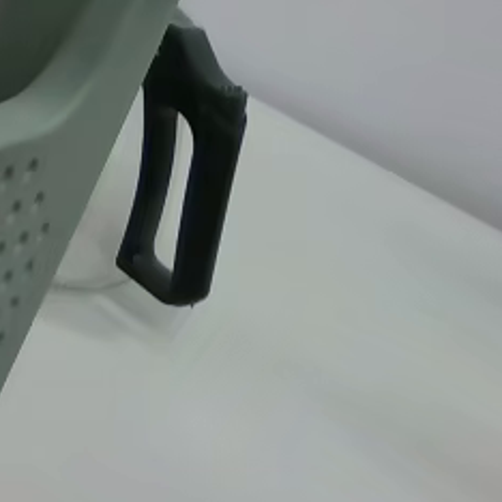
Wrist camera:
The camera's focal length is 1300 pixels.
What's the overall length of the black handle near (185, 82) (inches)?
around 4.2 inches
